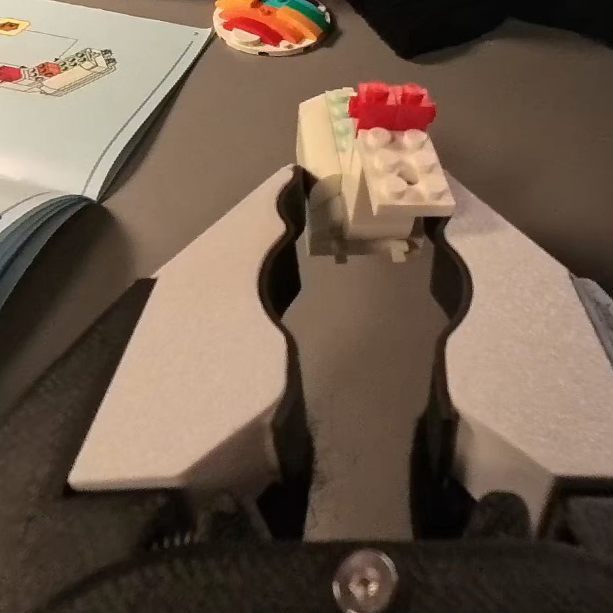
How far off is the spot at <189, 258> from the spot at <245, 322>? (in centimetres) Around 2 centimetres.
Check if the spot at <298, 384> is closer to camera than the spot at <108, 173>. yep
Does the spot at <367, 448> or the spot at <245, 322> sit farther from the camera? the spot at <367, 448>
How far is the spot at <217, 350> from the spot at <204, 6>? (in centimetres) Roughly 27 centimetres in a straight line.
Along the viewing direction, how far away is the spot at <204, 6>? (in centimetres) Roughly 28 centimetres from the viewpoint.
